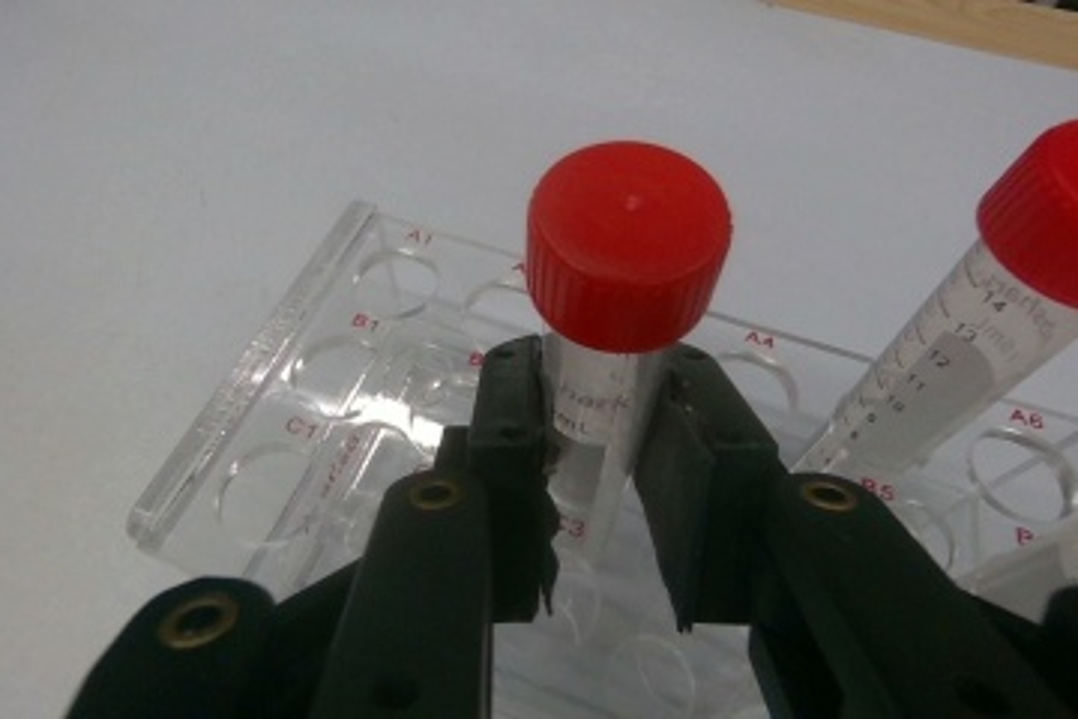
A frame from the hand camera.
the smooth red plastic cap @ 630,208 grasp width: 1.7 centimetres
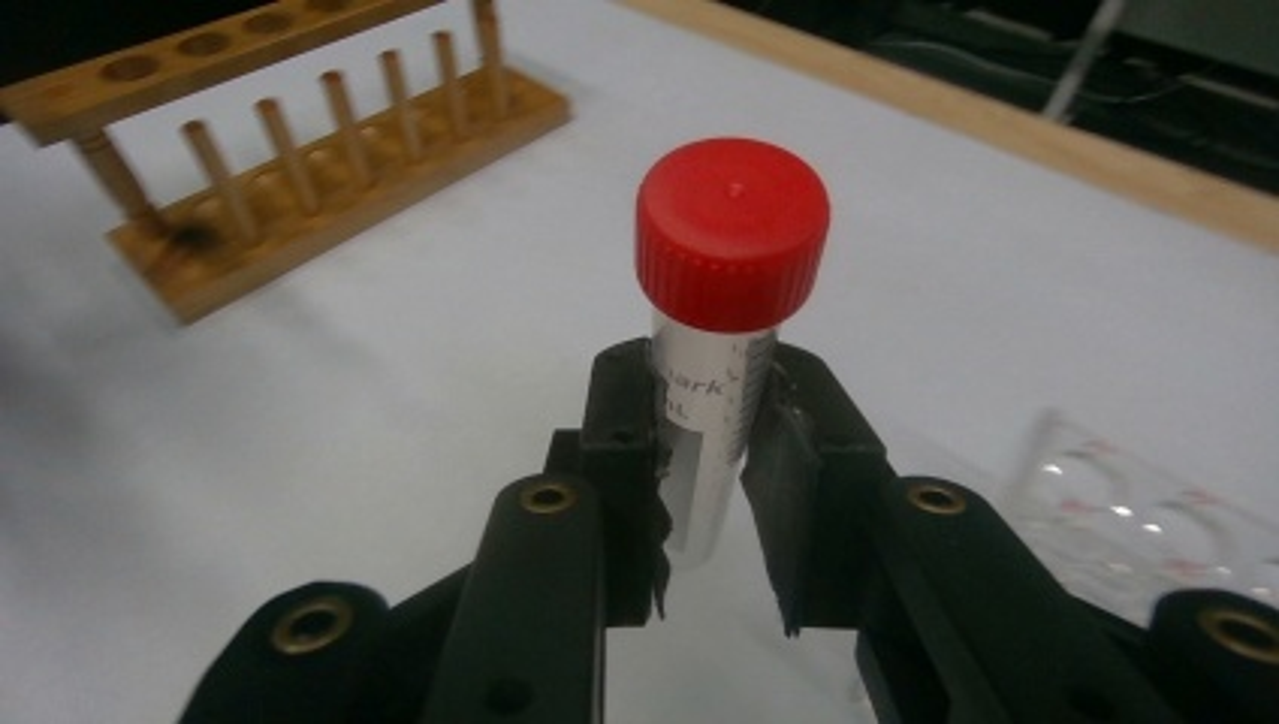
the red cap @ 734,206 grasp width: 1.6 centimetres
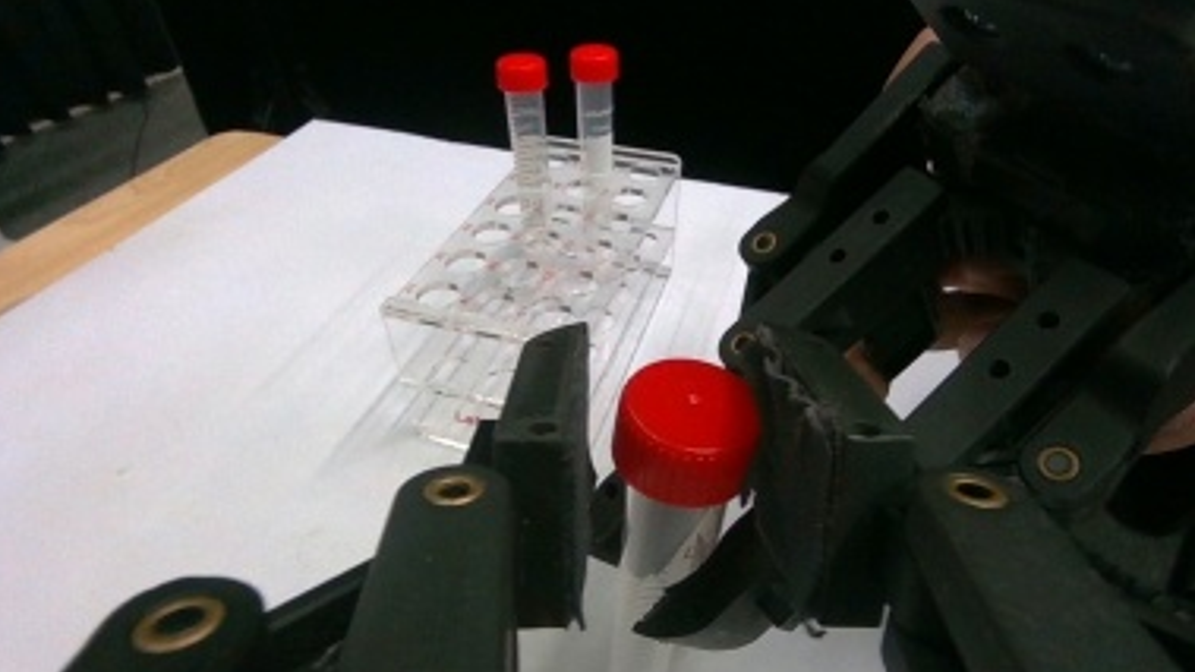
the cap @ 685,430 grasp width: 1.8 centimetres
